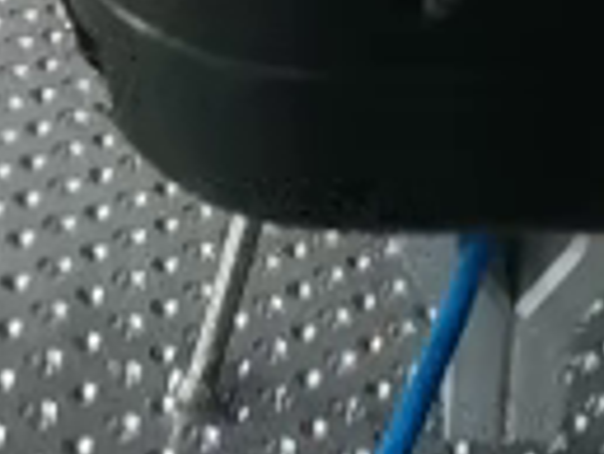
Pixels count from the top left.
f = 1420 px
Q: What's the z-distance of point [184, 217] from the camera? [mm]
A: It's 432 mm away.
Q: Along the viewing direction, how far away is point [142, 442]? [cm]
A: Estimated at 34.7 cm.
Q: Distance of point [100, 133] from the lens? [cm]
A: Point [100, 133] sits about 45.9 cm away.
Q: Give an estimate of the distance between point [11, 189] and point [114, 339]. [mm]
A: The distance is about 69 mm.
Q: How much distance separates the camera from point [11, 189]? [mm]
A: 420 mm from the camera.
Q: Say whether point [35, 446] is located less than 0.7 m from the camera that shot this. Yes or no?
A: Yes
